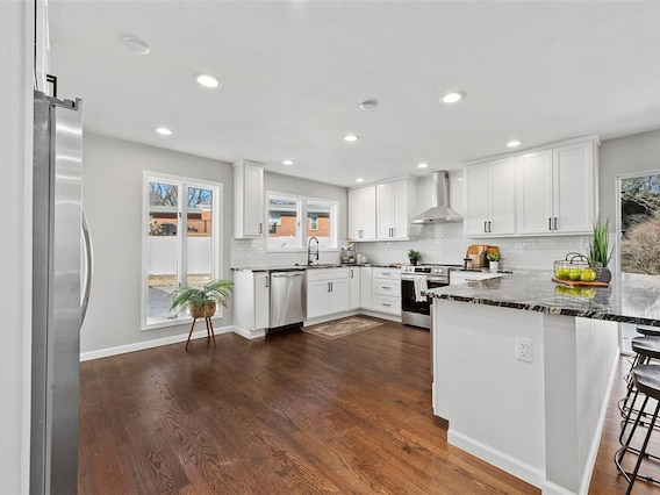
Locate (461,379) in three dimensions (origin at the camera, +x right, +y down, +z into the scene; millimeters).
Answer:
(807, 802, 1850)

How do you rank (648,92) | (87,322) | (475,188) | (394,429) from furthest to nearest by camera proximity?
1. (475,188)
2. (87,322)
3. (648,92)
4. (394,429)

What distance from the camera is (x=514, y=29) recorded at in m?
1.76

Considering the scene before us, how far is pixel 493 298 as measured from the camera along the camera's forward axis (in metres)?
1.68

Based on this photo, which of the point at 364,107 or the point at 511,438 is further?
the point at 364,107

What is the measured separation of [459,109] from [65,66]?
10.0ft

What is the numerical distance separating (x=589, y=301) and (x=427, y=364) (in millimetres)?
1911

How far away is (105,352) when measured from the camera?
141 inches

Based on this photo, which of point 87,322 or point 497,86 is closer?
point 497,86

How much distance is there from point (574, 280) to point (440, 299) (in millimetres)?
1106

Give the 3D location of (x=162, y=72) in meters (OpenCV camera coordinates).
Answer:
(-1.20, -1.26, 2.30)

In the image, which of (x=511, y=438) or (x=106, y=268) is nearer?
(x=511, y=438)

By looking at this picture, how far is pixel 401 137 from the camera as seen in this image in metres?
3.52

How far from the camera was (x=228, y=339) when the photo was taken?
419 centimetres

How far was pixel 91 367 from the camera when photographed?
3262 millimetres

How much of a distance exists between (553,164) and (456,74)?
2.24m

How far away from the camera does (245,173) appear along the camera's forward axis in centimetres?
447

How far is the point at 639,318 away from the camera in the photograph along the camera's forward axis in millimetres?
1180

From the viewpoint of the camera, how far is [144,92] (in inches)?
102

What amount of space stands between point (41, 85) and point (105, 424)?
2.23 metres

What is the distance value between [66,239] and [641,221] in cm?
483

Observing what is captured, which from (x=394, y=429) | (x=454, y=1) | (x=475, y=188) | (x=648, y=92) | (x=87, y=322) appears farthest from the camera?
(x=475, y=188)

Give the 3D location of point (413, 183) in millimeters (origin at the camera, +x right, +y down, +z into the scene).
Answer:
(1481, -1139, 5414)
